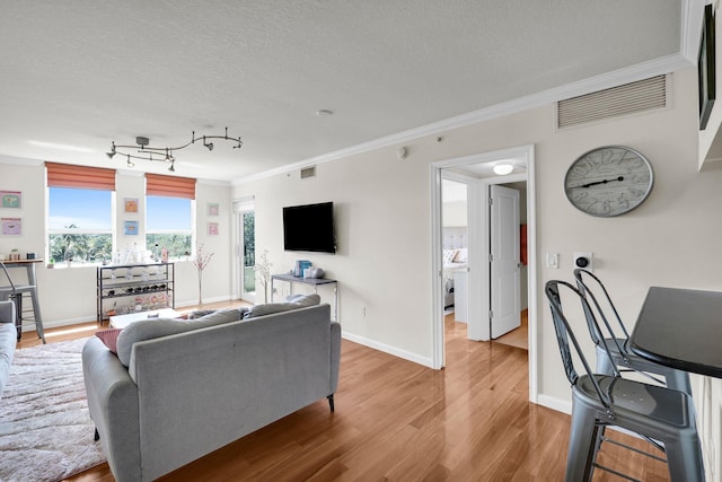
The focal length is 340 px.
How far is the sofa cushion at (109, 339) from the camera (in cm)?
230.6
